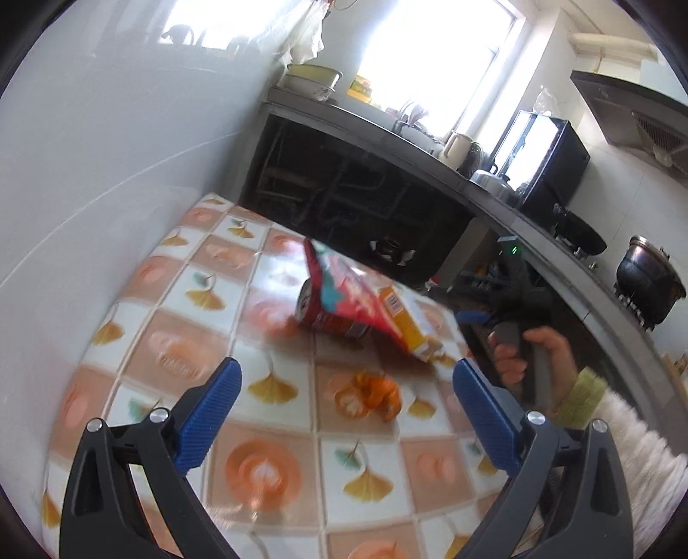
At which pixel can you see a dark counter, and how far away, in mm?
[387, 142], 924 mm

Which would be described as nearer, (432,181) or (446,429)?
(446,429)

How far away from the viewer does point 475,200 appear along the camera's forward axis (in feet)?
3.215

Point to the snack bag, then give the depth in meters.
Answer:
(353, 297), 0.283 meters

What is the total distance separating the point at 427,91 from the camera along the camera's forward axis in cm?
126.2

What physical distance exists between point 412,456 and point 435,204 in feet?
4.507

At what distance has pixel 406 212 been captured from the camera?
141.4cm

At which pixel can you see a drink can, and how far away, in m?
(327, 320), 0.319 m

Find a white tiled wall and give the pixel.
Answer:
(108,172)

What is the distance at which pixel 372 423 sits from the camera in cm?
26.9

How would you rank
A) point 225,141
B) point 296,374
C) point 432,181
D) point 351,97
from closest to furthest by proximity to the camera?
1. point 296,374
2. point 225,141
3. point 432,181
4. point 351,97

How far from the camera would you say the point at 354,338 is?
1.222 ft

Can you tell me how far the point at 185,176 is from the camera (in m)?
0.390

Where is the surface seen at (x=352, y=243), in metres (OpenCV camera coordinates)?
(0.047, -0.259, 1.454)

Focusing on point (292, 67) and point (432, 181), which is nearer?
point (292, 67)

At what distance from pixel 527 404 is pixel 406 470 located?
0.513 feet

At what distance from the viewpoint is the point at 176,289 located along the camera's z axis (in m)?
0.280

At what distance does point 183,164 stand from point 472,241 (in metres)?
1.059

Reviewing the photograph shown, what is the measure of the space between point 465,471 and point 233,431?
0.278 meters

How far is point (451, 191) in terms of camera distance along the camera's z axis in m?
1.079

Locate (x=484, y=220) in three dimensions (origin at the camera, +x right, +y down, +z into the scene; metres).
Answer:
(0.582, -0.290, 0.962)

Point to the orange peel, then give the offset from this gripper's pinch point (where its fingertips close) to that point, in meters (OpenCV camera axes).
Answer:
(381, 394), offset (0.042, 0.082, 0.151)
